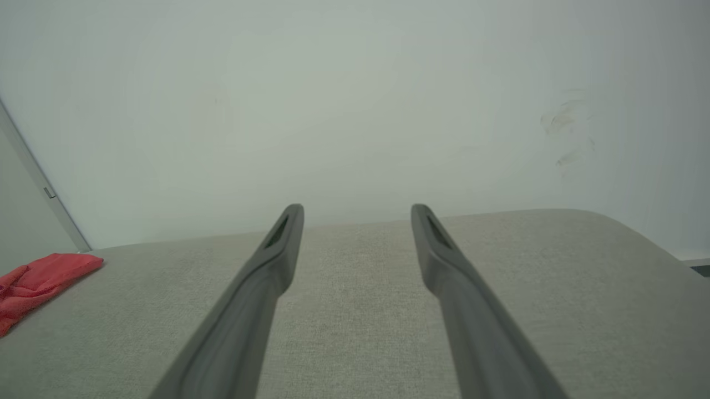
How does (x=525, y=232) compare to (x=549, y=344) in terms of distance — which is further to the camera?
(x=525, y=232)

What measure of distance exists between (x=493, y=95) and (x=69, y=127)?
105.5 cm

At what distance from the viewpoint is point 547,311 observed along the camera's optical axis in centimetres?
26.2

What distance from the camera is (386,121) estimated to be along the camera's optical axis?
1.952ft

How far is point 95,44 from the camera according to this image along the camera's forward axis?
0.59 m

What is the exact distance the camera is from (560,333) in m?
0.24

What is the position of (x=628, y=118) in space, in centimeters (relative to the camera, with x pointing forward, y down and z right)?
(54.0, -16.1, 57.4)

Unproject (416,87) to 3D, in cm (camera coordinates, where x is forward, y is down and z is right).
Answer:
(56.2, -22.5, 12.9)

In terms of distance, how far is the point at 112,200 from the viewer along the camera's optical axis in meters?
0.76

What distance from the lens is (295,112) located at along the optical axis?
60.8 centimetres

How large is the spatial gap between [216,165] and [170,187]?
16.2cm

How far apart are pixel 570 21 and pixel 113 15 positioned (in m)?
0.95

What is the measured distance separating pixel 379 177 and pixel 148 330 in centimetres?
49.7

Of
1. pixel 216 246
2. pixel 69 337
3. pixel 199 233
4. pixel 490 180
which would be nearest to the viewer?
pixel 69 337

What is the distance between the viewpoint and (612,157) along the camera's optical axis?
0.57 meters

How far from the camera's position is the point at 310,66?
22.38 inches

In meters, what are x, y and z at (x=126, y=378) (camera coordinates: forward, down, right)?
(0.256, 0.184, -0.229)

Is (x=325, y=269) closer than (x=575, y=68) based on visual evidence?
Yes

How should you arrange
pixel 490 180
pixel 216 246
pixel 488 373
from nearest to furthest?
pixel 488 373
pixel 216 246
pixel 490 180

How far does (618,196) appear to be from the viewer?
60.3 centimetres

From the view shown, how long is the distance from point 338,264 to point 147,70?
640mm

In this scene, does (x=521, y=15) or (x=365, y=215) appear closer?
(x=521, y=15)

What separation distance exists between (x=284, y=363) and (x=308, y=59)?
1.785ft
